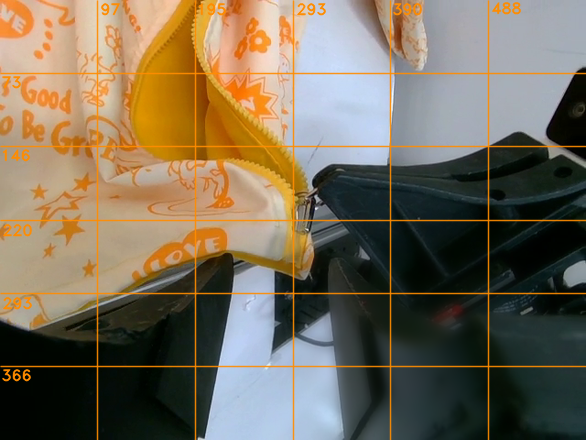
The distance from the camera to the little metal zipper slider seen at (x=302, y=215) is 0.16 m.
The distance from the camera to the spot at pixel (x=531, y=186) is 0.17 m.
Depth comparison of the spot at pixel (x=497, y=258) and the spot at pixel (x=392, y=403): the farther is the spot at pixel (x=497, y=258).
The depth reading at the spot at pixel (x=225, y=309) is 0.14 m.
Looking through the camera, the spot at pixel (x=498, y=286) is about 0.18 m away.
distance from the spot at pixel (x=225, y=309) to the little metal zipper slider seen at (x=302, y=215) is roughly 0.05 m
